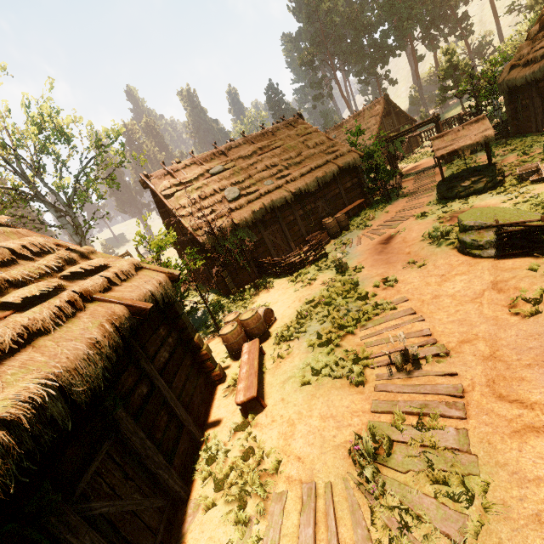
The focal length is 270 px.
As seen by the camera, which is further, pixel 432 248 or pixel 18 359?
pixel 432 248

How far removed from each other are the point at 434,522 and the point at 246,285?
1271 cm

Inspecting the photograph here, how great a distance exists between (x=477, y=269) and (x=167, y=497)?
8.82 meters

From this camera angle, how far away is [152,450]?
4684mm

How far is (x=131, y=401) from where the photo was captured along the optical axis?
482cm

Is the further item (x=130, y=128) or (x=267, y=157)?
(x=130, y=128)

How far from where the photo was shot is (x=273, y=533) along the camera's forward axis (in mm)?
3943

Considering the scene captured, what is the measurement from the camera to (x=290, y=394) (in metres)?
6.10

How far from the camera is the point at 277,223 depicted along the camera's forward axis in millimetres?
16109

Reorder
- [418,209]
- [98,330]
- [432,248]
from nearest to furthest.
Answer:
[98,330] < [432,248] < [418,209]

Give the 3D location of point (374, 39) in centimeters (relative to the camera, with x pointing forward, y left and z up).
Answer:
(5238, -1972, 4476)

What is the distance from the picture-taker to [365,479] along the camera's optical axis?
4.02 metres

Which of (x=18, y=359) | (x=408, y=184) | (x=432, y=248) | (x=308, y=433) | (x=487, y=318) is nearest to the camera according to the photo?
(x=18, y=359)

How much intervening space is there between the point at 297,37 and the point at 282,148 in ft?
275

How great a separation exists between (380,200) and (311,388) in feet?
52.3

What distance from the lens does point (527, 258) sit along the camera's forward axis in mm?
6777

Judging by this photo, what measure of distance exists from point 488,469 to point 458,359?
214cm

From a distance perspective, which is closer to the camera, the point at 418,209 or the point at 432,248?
the point at 432,248

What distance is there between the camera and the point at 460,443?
12.8 ft

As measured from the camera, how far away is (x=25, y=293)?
423 cm

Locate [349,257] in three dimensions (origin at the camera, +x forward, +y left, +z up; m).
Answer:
(12.38, -3.54, 0.68)

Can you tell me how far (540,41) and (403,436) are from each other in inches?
907

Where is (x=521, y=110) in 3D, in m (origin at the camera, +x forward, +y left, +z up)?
(17.58, -16.12, 10.46)
